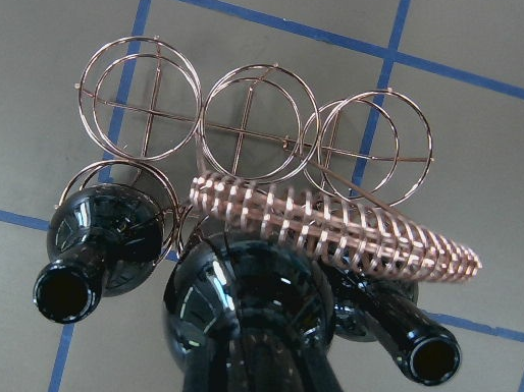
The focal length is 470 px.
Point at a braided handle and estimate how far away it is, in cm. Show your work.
Pixel: (341, 229)
Edge pixels: (191, 182), (477, 270)
Apparent span = sqrt((477 - 191)**2 + (270 - 182)**2) = 299 px
Real span ~ 9.3 cm
Depth = focal length * real span / apparent span = 470 * 9.3 / 299 = 14.6 cm
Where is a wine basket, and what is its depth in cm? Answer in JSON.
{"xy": [241, 141], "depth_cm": 44.7}
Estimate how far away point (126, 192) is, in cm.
29.5
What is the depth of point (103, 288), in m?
0.212
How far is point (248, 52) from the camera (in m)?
0.442
